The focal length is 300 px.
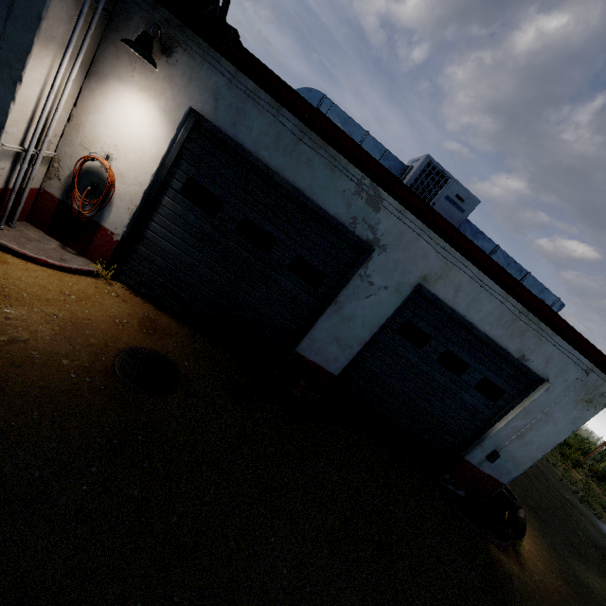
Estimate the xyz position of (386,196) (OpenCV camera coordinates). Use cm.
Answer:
(136, -172, 491)

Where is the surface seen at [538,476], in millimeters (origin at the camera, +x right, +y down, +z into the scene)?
(11357, 8387, 14625)

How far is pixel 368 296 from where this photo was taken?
5477mm

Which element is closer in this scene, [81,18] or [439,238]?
[81,18]

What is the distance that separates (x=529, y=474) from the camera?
13.8 metres

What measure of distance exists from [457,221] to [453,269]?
126 cm

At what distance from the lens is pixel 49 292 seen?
4.31 metres

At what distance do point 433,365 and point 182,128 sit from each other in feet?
20.2

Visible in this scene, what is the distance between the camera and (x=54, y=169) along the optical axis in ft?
15.6

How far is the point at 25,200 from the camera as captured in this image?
457 cm

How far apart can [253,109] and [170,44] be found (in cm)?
136

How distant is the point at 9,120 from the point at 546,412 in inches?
402

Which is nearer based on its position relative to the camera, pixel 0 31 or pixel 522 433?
pixel 0 31

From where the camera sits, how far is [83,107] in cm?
447

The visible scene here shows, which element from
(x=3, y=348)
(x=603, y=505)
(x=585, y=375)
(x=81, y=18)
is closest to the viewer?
(x=3, y=348)

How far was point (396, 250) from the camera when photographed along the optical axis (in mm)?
5199

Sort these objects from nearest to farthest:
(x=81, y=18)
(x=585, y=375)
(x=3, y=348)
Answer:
(x=3, y=348), (x=81, y=18), (x=585, y=375)

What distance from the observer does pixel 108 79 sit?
4.36 m

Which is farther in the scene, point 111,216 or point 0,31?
point 111,216

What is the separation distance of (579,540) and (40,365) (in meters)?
17.0

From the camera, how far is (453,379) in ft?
20.5

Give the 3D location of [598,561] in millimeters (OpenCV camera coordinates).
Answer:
(10208, 8934, 10453)

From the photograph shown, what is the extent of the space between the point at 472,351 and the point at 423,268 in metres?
2.16
